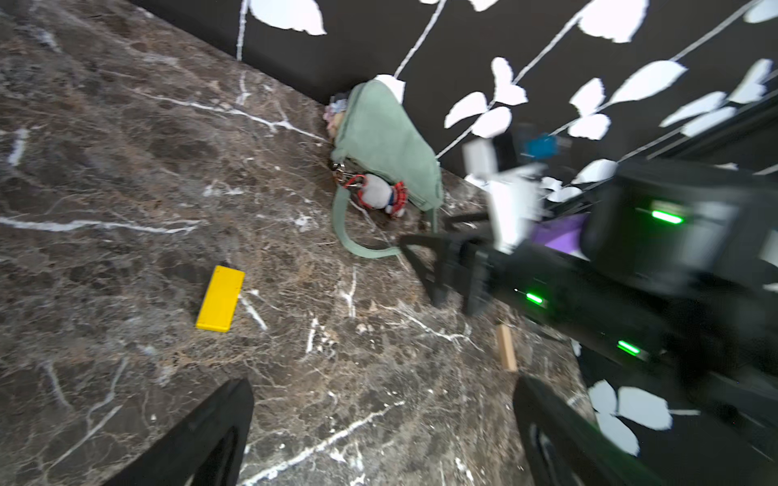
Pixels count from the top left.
<question>Are my finger tips less than 5 in off from the wooden block at pixel column 214, row 319? Write 1 for yes and 0 for no.</question>
<answer>0</answer>
<question>Tell me the sideways offset of the strap at pixel column 341, row 199 relative to the end effector. I need it in inches. Count right as positive.</question>
<answer>-2.6</answer>
<question>How far is the strap at pixel column 341, row 199 beyond where the jaws currently end, along the gripper axis (inches)?</question>
<answer>14.0</answer>
